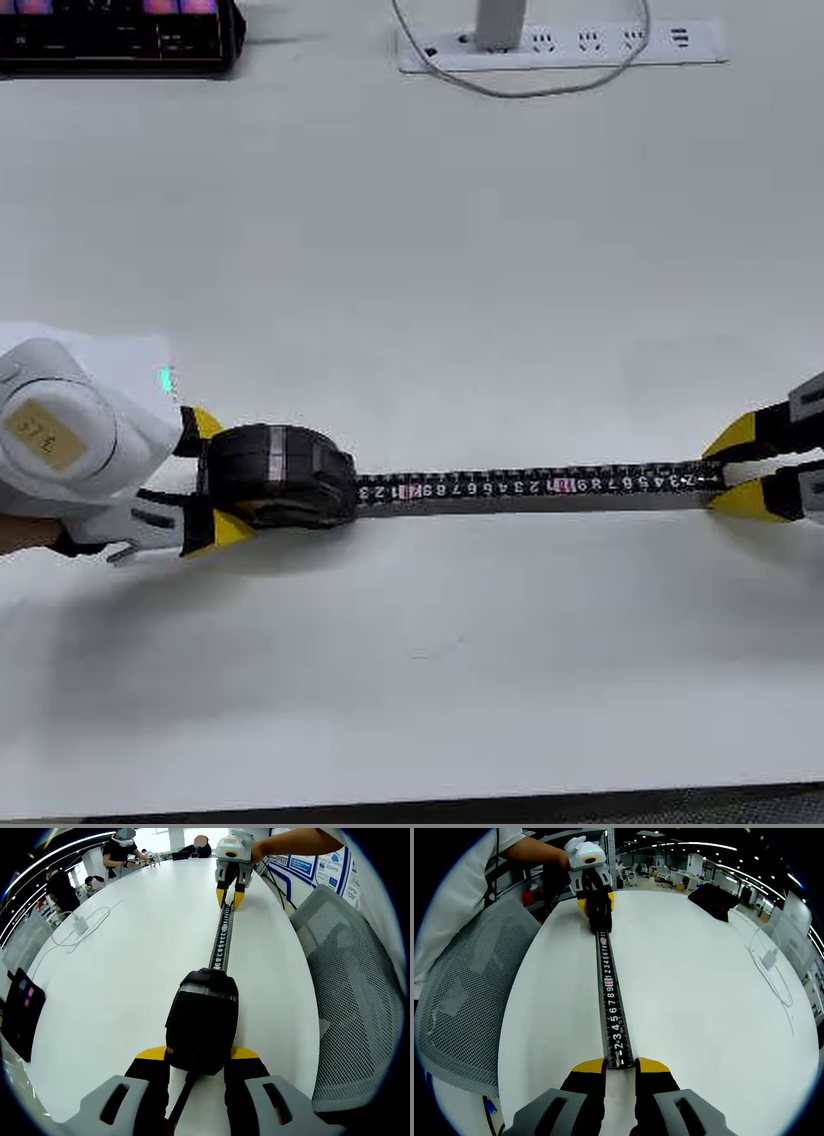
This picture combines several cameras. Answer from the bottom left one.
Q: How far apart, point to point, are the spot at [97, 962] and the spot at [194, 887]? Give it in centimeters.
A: 39.8 centimeters.
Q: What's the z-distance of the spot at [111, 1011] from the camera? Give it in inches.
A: 6.4 inches.
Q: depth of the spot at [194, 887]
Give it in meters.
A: 0.397 meters.
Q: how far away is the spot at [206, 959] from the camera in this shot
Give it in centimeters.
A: 20.7 centimeters.
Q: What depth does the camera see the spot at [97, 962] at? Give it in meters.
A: 0.217 meters.
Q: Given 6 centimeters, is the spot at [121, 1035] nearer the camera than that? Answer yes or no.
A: No.
